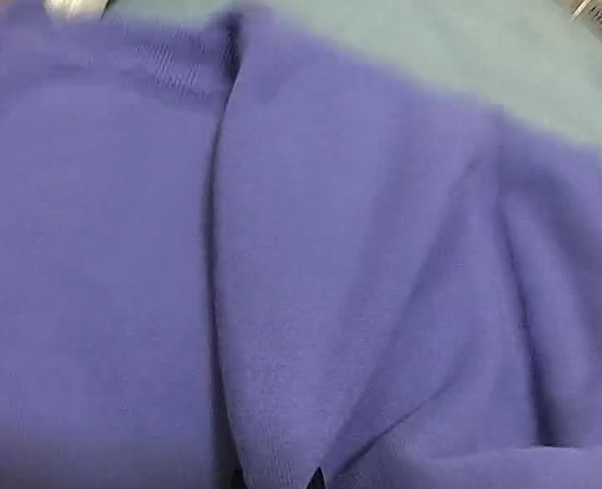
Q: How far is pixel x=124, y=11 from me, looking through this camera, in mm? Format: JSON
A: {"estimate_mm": 269}
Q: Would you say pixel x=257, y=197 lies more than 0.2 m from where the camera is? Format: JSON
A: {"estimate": false}
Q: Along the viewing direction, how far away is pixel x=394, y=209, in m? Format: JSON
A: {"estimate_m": 0.158}
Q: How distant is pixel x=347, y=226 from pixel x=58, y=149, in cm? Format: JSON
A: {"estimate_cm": 9.4}
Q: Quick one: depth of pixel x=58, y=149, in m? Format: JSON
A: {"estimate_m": 0.150}
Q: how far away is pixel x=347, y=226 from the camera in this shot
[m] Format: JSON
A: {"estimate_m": 0.143}
